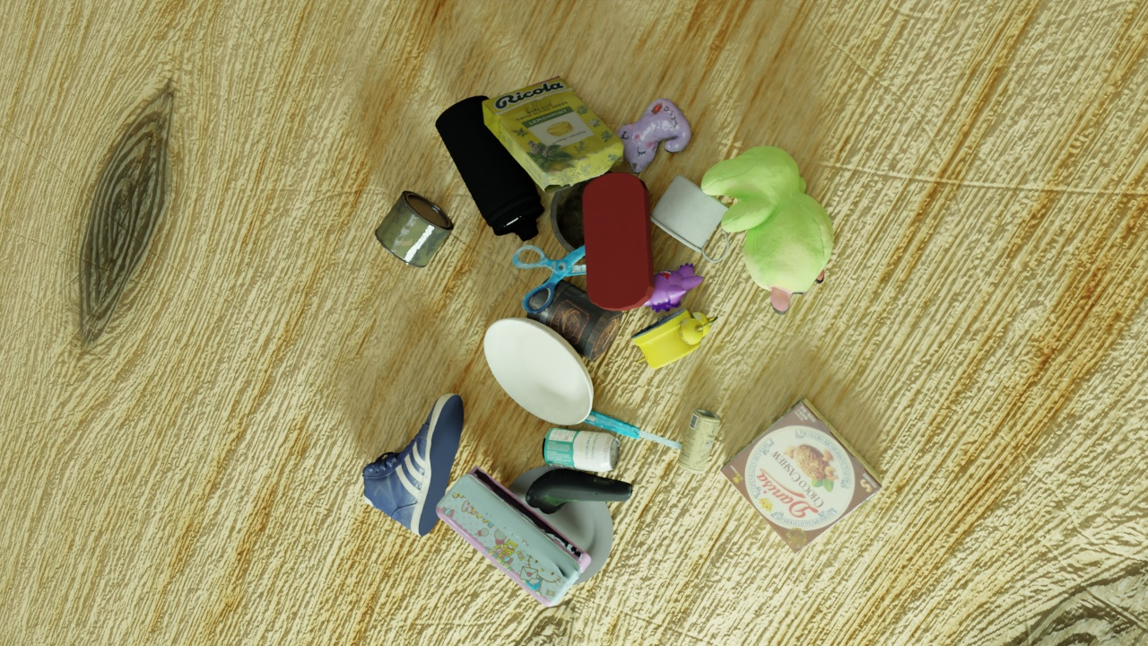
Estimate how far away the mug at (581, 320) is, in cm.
113.6
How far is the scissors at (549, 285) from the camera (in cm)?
109.5
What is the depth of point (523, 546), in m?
1.11
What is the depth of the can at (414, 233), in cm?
119.7
